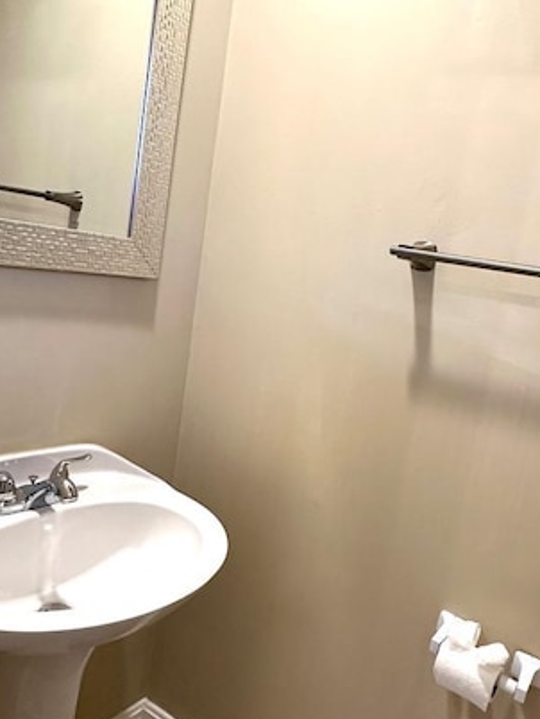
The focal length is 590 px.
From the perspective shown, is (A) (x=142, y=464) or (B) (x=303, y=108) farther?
(A) (x=142, y=464)

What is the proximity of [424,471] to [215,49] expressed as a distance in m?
1.02

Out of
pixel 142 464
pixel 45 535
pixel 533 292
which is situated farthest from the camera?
pixel 142 464

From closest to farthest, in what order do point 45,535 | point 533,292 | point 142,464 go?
1. point 533,292
2. point 45,535
3. point 142,464

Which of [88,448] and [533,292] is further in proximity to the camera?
[88,448]

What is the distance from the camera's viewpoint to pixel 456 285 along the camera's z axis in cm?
106

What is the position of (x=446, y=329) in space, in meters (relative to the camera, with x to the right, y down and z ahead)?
(0.34, -0.05, 1.07)

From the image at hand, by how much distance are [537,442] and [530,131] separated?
0.54 metres

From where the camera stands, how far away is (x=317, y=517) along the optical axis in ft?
4.21

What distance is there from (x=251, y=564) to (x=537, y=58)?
1194 mm

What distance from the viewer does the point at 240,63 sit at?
1346mm

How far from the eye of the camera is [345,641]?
1259 mm

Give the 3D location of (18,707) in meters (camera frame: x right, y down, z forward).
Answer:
(-0.43, 0.61, 1.11)

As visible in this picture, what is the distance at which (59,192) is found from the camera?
3.85ft

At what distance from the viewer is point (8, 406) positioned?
119 centimetres

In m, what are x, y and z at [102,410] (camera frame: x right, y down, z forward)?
(-0.35, 0.11, 1.36)

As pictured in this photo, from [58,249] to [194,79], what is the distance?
49 cm

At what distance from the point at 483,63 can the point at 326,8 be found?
370 millimetres

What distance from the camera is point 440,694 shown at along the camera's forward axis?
1127 mm

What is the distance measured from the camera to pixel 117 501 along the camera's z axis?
123cm

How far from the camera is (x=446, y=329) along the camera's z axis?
1.07 metres

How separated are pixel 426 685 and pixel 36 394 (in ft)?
3.15

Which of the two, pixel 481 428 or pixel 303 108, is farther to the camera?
pixel 303 108
